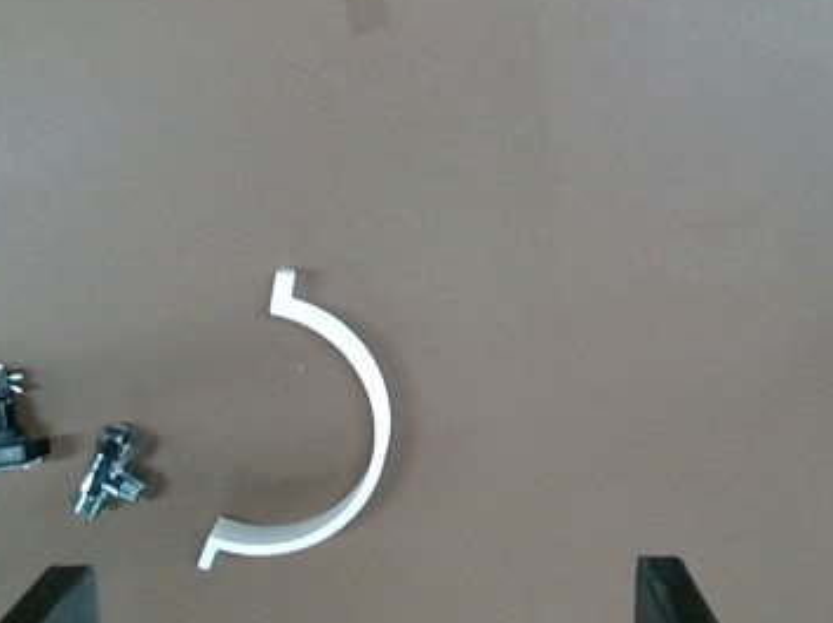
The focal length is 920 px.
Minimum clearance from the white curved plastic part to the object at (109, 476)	4.8 cm
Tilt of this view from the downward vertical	11 degrees
